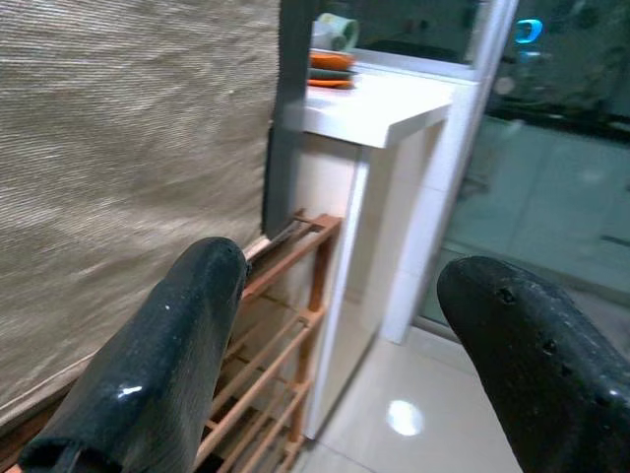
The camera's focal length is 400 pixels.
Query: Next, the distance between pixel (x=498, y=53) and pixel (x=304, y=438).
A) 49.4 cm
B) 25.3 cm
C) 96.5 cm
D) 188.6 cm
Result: C)
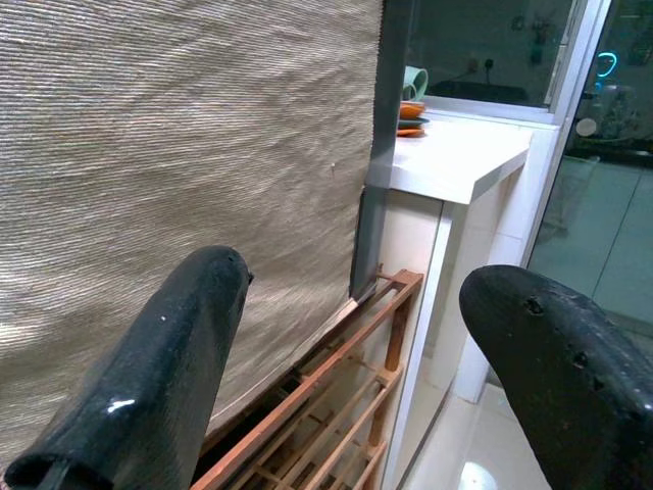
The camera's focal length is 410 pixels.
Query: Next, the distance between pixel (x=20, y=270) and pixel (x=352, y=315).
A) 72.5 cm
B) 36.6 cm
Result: B)
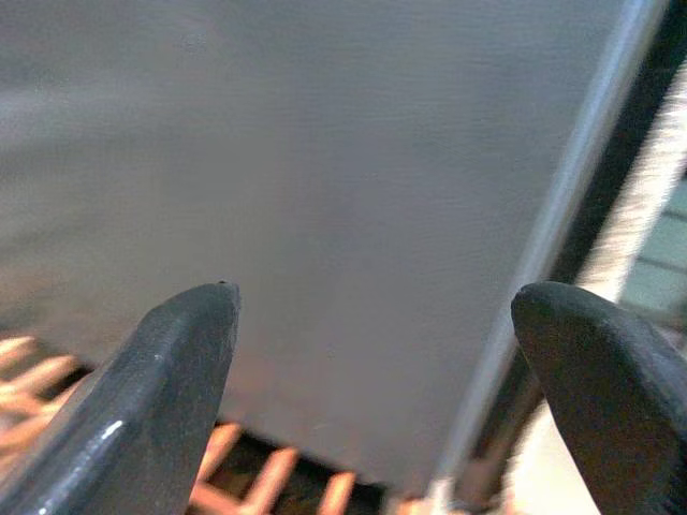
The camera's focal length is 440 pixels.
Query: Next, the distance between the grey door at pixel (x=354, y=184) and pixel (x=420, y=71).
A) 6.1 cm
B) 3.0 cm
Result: A)
